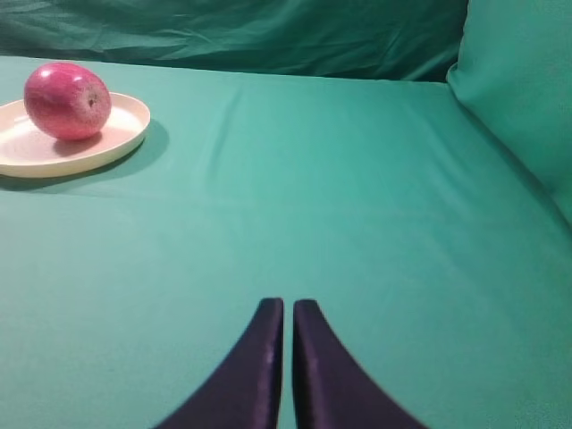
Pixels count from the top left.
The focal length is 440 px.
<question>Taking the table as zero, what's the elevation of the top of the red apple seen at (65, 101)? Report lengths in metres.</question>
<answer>0.082</answer>
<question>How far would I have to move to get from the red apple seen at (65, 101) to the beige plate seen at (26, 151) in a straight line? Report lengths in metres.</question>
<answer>0.078</answer>
